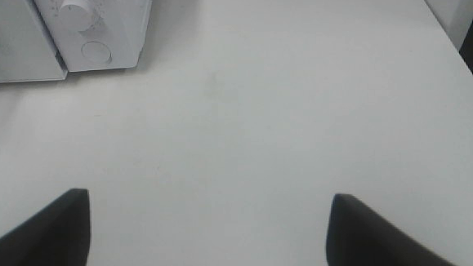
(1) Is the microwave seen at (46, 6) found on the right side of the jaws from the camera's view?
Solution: No
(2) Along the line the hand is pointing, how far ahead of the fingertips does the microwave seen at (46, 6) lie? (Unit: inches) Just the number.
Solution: 15.1
